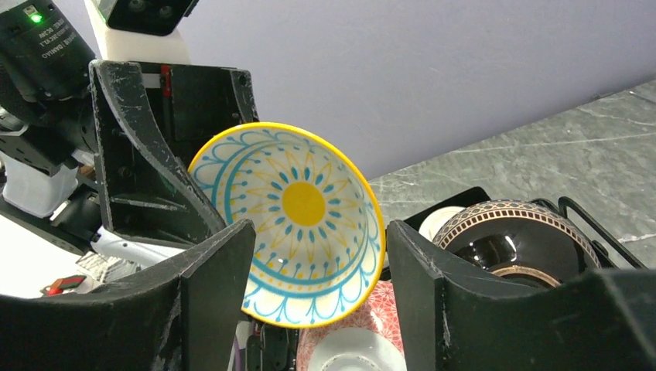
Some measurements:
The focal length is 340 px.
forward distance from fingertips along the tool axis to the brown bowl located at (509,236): 25 mm
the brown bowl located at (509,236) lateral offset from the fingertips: 112 mm right
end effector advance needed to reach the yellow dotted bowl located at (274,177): 58 mm
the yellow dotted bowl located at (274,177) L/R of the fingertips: left
